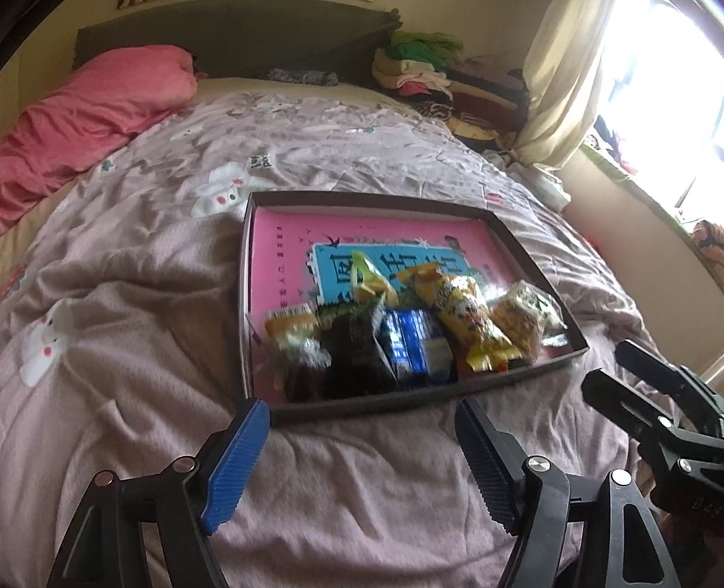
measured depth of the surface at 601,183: 1302 millimetres.
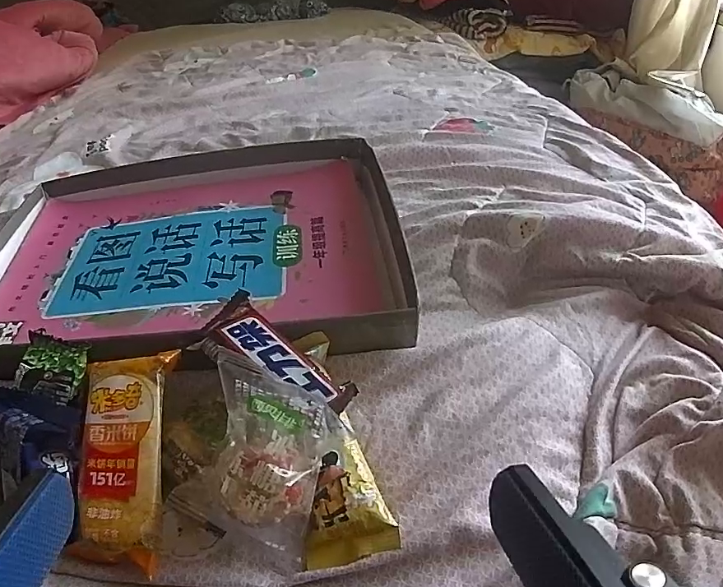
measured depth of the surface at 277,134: 546 millimetres.
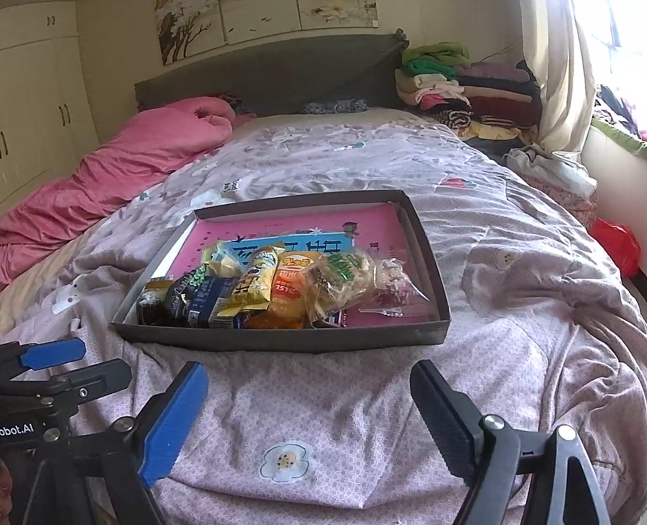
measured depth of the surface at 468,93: 1354 millimetres.
